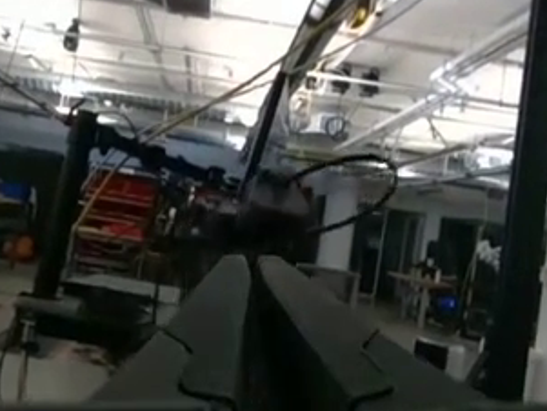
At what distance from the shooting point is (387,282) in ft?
18.87

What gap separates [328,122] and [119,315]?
490.1 centimetres

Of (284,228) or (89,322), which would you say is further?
(89,322)

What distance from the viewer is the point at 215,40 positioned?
210.61 inches

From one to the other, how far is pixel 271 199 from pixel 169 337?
496mm

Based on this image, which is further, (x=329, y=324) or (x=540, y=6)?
(x=540, y=6)

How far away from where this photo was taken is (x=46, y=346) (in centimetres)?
117.0

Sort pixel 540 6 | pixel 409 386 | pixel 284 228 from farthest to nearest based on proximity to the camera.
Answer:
pixel 540 6 > pixel 284 228 > pixel 409 386

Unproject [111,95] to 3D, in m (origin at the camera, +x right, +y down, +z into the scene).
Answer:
(-1.636, -1.109, 5.746)

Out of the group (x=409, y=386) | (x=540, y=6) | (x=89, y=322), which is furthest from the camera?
(x=89, y=322)

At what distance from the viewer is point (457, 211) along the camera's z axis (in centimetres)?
583.9

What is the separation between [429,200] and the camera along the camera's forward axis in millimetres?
5877

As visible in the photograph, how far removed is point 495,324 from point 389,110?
5231 mm

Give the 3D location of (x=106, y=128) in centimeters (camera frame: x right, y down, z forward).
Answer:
(-36.1, -16.6, 122.8)

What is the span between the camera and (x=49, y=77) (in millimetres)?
5639

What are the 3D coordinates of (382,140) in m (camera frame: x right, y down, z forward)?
(1.040, -0.637, 5.905)

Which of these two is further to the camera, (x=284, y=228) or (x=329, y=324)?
(x=284, y=228)

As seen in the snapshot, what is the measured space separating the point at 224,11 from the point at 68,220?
3638 millimetres

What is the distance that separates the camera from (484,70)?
16.310ft

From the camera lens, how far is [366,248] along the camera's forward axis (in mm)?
5832

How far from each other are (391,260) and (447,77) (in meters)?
1.79

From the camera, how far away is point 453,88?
509.9 cm

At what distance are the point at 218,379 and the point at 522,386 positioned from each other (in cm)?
77.1
